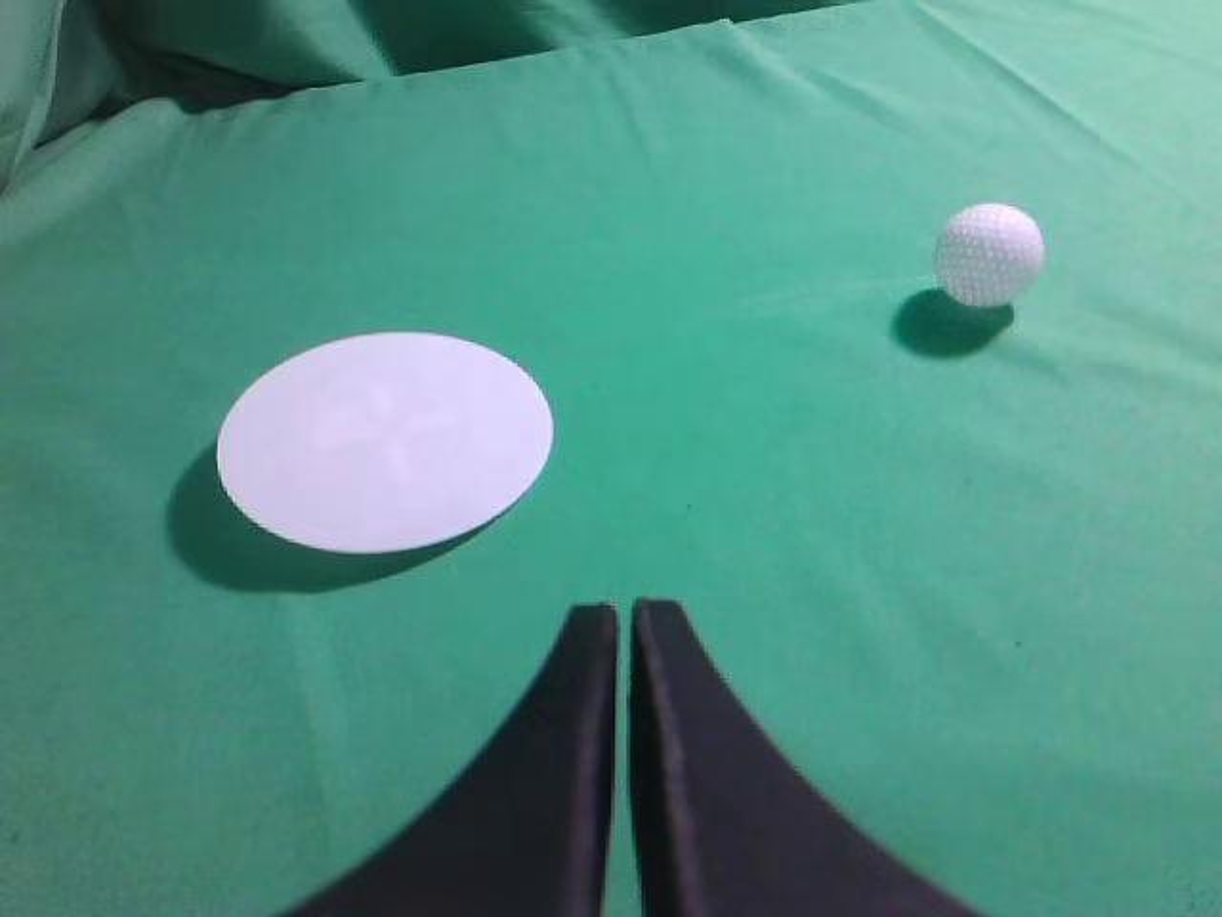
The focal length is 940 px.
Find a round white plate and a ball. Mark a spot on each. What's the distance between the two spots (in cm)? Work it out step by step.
Round white plate: pixel (392, 440), depth ≈ 34.4 cm
Ball: pixel (990, 247), depth ≈ 35.8 cm
Gap in the image plane ≈ 23.5 cm
Depth gap = 35.8 − 34.4 = 1.4 cm
Straight-line distance = √(gap in the image plane² + depth gap²) = √(23.5² + 1.4²) = 23.5 cm
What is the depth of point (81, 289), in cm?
46.8
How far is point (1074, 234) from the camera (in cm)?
42.0
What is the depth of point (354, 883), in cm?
6.3
